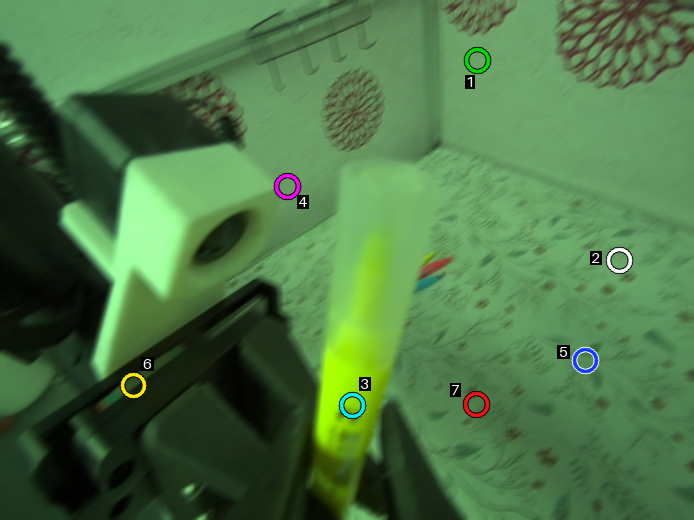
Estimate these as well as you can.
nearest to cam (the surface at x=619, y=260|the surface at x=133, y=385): the surface at x=133, y=385
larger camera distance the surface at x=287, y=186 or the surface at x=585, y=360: the surface at x=287, y=186
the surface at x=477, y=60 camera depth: 65.0 centimetres
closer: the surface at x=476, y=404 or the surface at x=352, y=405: the surface at x=352, y=405
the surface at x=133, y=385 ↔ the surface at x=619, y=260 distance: 61.9 centimetres
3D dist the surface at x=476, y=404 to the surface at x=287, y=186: 56.4 centimetres
